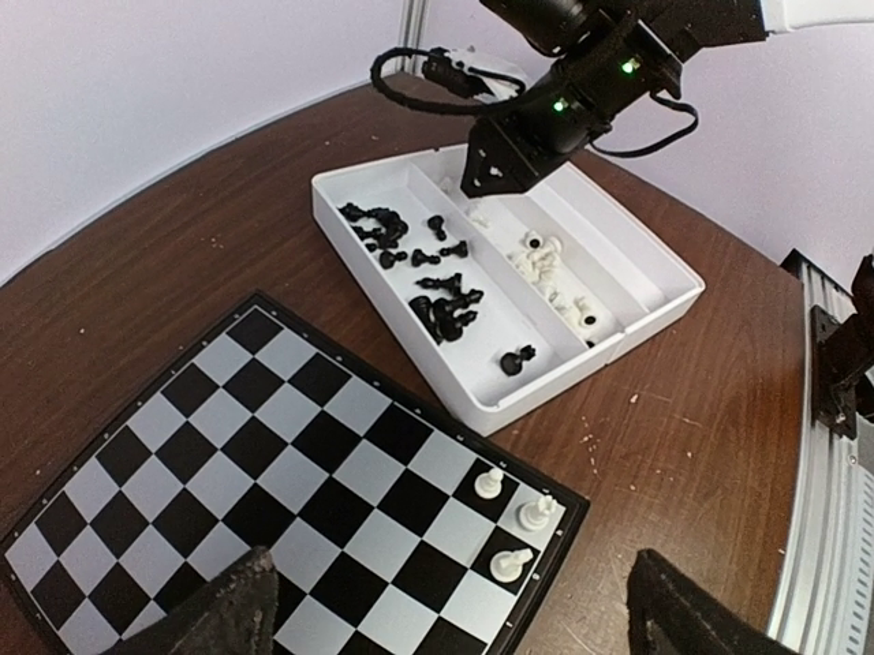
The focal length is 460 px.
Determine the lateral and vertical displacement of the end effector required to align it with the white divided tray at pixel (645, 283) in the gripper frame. 0.192 meters right; 0.038 meters down.
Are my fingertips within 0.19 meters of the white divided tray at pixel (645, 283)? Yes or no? No.
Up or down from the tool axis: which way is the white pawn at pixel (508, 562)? Down.
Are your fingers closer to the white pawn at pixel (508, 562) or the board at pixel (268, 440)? The white pawn.
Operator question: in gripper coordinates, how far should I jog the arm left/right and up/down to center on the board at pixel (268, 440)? 0.112 meters left; 0.075 meters down.
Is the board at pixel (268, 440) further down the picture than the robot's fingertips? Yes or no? No.
